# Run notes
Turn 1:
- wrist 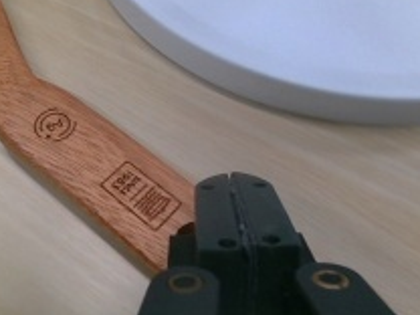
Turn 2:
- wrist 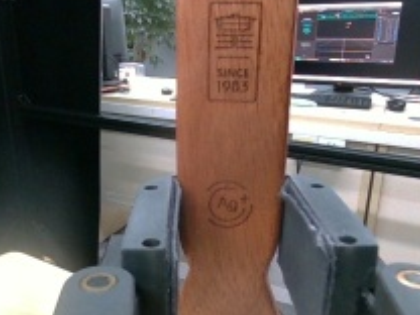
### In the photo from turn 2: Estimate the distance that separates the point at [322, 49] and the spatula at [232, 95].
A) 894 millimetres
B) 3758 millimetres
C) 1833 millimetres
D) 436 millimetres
C

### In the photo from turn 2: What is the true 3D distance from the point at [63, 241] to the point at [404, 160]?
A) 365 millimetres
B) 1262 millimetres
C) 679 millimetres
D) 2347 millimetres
B

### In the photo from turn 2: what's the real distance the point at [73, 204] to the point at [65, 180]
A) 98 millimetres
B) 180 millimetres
A

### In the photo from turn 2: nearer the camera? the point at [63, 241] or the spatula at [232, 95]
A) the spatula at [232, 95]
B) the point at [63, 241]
A

